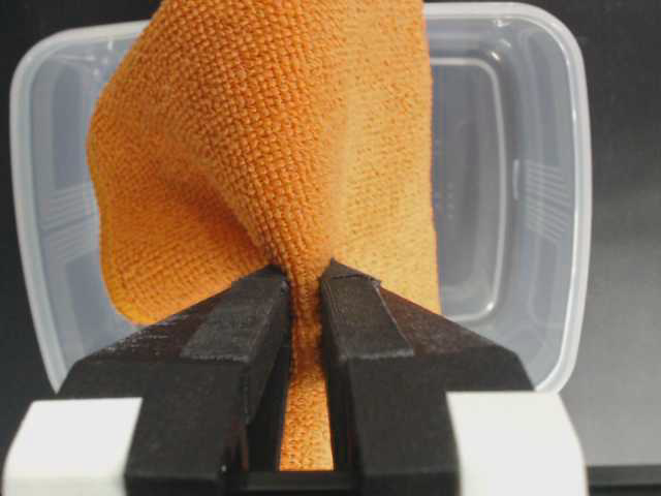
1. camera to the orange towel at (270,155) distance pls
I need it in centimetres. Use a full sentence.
The camera sees the orange towel at (270,155) at a depth of 14.9 centimetres.
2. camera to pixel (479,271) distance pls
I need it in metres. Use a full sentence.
Pixel (479,271) appears at a camera distance of 0.297 metres.
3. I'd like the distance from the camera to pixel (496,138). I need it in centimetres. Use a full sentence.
Pixel (496,138) is at a depth of 28.4 centimetres.
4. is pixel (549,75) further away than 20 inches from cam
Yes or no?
no
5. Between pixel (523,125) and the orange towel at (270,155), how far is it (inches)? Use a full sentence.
Measured point to point, the orange towel at (270,155) and pixel (523,125) are 6.3 inches apart.
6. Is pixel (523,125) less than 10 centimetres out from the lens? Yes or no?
no
